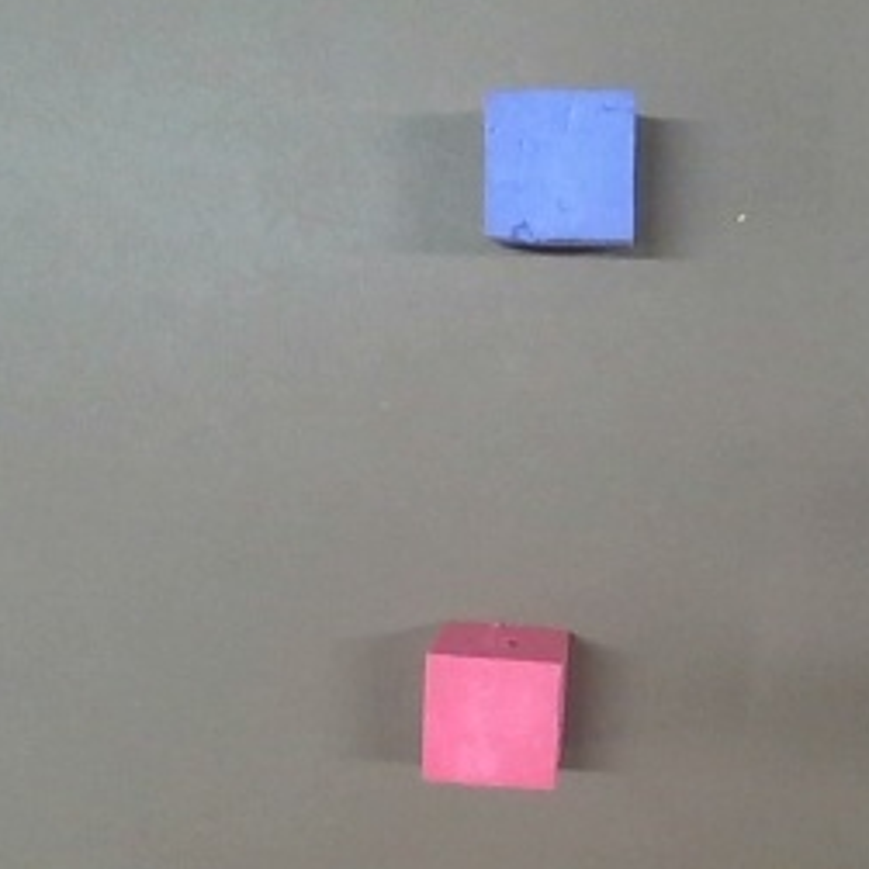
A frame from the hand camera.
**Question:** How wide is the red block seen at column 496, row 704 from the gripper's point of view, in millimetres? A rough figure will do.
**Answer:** 62 mm

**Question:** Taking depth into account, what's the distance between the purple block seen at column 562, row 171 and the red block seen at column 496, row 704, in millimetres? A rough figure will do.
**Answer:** 227 mm

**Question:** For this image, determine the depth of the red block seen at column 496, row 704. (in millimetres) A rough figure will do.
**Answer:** 590 mm

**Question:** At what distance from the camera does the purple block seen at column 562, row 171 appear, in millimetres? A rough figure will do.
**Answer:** 546 mm

